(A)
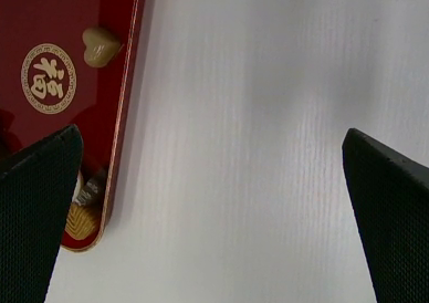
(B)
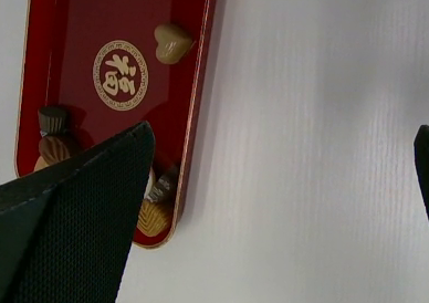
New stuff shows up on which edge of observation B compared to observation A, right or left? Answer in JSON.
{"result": "left"}
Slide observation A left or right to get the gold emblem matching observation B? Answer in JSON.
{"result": "right"}
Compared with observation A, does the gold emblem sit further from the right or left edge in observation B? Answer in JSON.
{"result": "left"}
